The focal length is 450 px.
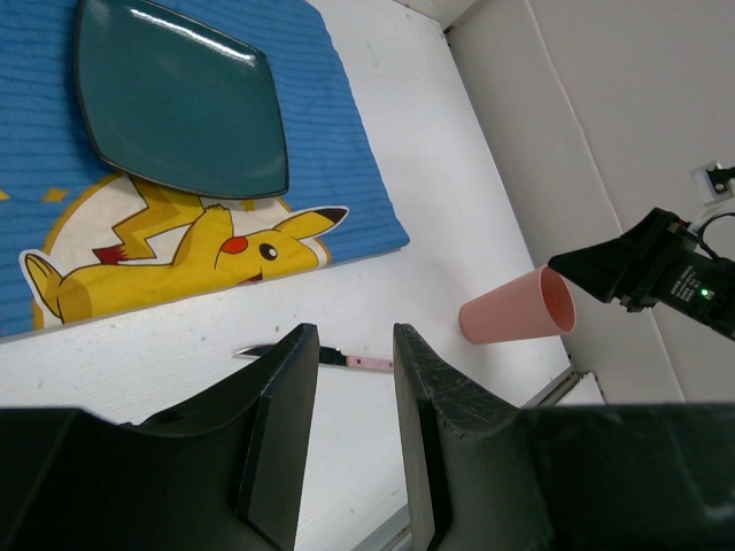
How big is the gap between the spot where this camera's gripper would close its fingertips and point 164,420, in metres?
0.083

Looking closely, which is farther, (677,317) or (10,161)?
(677,317)

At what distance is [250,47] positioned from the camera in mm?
466

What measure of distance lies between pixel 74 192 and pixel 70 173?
15 millimetres

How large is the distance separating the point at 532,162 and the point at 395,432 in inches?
24.31

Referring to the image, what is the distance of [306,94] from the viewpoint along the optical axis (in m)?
0.529

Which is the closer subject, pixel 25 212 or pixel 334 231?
pixel 25 212

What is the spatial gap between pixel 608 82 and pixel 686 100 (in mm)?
123

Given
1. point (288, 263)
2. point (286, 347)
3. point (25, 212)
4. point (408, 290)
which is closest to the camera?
point (286, 347)

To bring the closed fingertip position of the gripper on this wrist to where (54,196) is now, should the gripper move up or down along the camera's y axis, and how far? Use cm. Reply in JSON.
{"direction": "up", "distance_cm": 7.6}

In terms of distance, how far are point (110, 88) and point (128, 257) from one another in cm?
13.9

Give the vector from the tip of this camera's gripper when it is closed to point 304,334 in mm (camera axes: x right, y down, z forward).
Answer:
(-13, -1, -21)

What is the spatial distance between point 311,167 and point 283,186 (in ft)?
0.244

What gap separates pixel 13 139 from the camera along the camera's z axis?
30.7 cm

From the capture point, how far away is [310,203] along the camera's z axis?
19.02 inches

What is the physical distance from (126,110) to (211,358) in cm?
21.0

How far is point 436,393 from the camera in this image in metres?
0.085

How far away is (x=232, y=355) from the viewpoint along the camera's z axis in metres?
0.373

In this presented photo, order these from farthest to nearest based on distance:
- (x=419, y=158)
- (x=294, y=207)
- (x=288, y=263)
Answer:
(x=419, y=158) > (x=294, y=207) > (x=288, y=263)

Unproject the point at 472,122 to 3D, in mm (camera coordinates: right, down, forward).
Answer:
(191, -299, 838)

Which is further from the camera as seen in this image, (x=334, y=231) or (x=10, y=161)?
(x=334, y=231)

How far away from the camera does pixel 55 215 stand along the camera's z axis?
31.0cm

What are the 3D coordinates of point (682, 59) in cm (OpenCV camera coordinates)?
(47.8, -34.1, 68.1)

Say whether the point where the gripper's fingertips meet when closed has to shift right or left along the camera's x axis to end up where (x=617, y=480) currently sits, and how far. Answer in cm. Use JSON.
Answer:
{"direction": "right", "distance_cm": 2.3}

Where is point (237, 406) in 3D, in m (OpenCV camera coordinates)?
(-0.024, 0.022, 0.079)

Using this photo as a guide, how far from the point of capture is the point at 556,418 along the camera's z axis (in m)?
0.033

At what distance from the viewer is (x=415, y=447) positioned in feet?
0.290
